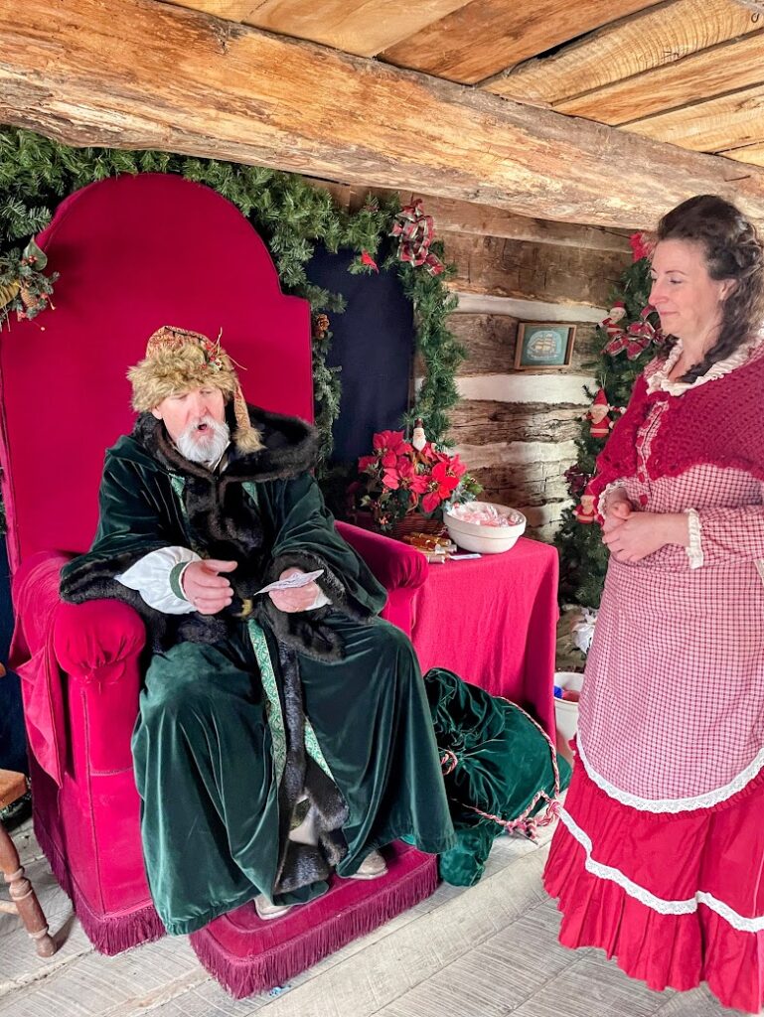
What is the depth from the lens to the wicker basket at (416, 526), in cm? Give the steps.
Opposite edges: (388, 534), (444, 525)
Physical span across the view ≈ 23.5 cm
Apparent span = √((444 − 388)² + (534 − 525)²) = 57 px
Focal length ≈ 760 px
Distance from the camera = focal length × physical span / apparent span = 760 × 23.5 / 57 = 313.3 cm
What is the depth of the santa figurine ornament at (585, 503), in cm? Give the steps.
Opposite edges: (586, 486), (592, 523)
Physical span across the view ≈ 18.0 cm
Apparent span = √((592 − 586)² + (523 − 486)²) = 37 px
Distance from the camera = focal length × physical span / apparent span = 760 × 18.0 / 37 = 369.7 cm
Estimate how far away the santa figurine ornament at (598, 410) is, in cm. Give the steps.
Opposite edges: (598, 388), (604, 437)
Physical span across the view ≈ 24.9 cm
Apparent span = √((604 − 598)² + (437 − 388)²) = 49 px
Distance from the camera = focal length × physical span / apparent span = 760 × 24.9 / 49 = 386.2 cm
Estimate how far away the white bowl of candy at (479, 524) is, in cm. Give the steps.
Opposite edges: (443, 515), (525, 530)
Physical span across the view ≈ 34.1 cm
Apparent span = √((525 − 443)² + (530 − 515)²) = 83 px
Distance from the camera = focal length × physical span / apparent span = 760 × 34.1 / 83 = 312.2 cm
